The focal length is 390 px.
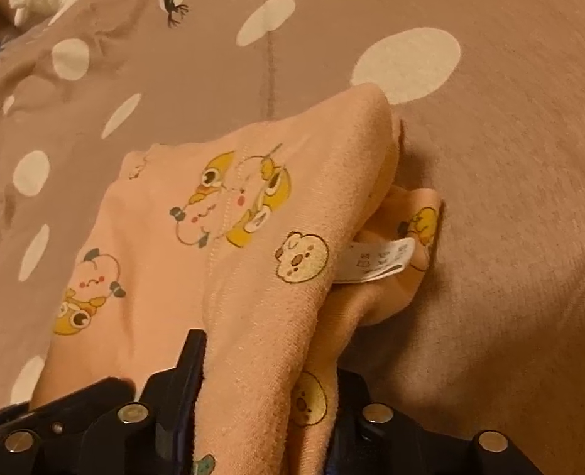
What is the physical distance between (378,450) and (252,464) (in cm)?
2.6

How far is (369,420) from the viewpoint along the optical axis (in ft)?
0.256

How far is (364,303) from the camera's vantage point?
0.102 m

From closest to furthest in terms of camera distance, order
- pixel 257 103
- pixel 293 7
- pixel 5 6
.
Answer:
pixel 257 103 < pixel 293 7 < pixel 5 6

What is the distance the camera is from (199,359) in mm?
97

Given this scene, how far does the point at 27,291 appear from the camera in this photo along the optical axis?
0.290m

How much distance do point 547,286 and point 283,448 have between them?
8.5cm

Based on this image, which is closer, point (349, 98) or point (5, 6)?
point (349, 98)

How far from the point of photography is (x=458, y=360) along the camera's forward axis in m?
0.099

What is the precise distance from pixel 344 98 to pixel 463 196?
0.053m

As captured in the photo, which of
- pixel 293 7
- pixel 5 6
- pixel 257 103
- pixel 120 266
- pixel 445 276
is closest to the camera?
pixel 445 276

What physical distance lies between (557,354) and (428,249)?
5.3cm

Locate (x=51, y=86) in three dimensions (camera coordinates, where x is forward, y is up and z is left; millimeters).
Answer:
(429, 211, 327)

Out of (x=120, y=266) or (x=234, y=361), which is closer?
(x=234, y=361)

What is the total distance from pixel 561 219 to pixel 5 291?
453 millimetres

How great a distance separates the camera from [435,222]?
0.123 m

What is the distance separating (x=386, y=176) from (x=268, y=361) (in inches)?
2.98

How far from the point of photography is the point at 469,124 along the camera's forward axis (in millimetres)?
138

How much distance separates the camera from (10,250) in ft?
1.247

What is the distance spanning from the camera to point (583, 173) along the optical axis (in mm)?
102

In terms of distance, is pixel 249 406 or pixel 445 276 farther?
pixel 445 276

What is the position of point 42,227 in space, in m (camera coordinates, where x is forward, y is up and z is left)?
(0.346, 0.011, 0.261)

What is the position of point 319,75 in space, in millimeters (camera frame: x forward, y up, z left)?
(206, 92, -16)
